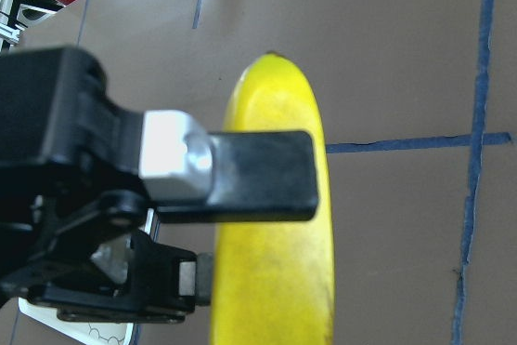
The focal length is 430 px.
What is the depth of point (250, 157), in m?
0.109
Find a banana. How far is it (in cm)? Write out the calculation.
Position in the image: (272, 298)
Endpoints: (217, 240), (332, 245)
Span in the image = √((332 - 217)² + (245 - 240)²) = 115 px
True span ≈ 3.4 cm
Depth = focal length × true span / span in the image = 430 × 3.4 / 115 = 12.7 cm
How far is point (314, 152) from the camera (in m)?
0.110
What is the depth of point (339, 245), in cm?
41.9
